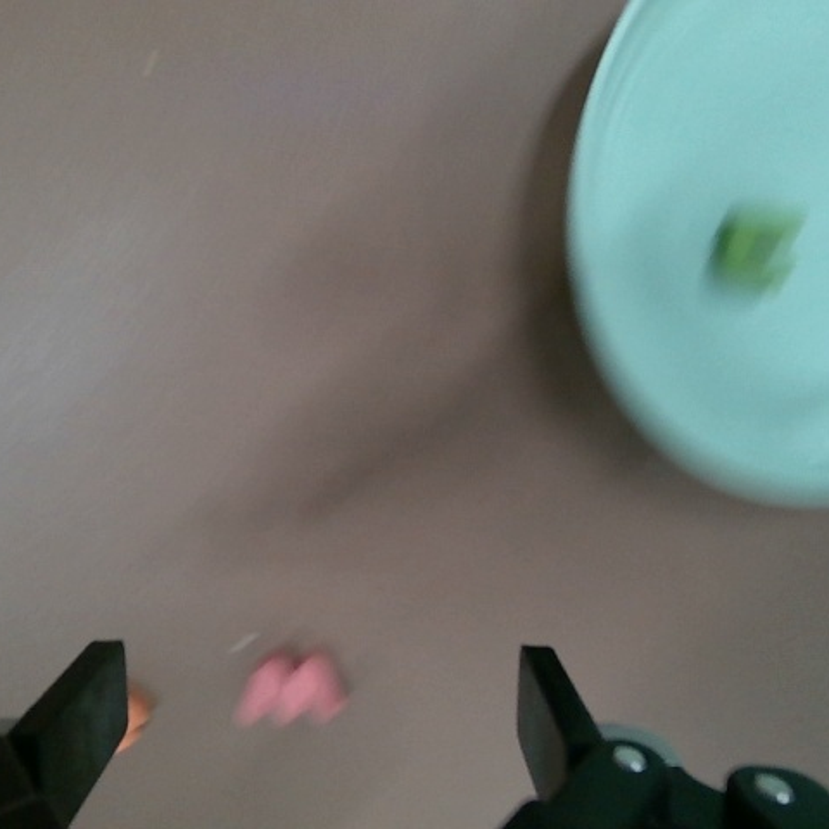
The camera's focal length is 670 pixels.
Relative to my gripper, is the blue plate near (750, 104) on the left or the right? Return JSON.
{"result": "right"}

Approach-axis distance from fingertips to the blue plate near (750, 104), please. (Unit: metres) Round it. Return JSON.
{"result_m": 0.07}

